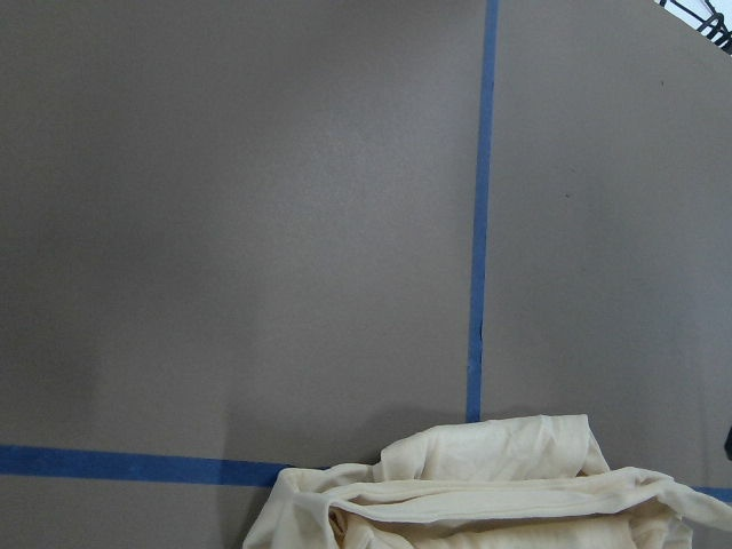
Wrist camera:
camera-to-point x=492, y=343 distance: 30 cm.
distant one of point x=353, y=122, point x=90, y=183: Point x=353, y=122.
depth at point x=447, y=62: 32 cm.
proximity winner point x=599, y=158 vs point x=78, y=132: Point x=78, y=132.
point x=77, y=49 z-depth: 22 cm.
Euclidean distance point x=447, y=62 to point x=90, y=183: 21 cm.
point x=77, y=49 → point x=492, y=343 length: 25 cm.
